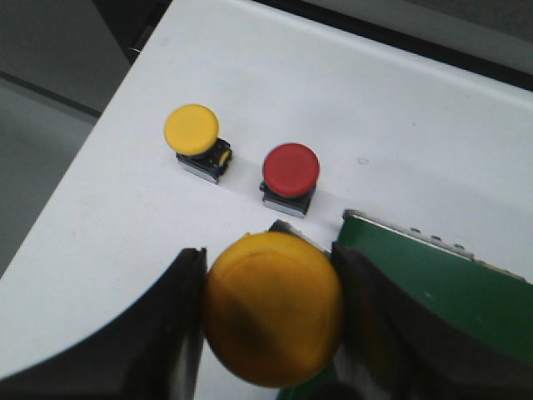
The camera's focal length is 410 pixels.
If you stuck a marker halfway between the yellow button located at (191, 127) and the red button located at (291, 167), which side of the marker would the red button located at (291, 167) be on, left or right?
right
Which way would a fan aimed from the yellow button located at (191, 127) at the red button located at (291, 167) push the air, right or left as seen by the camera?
right
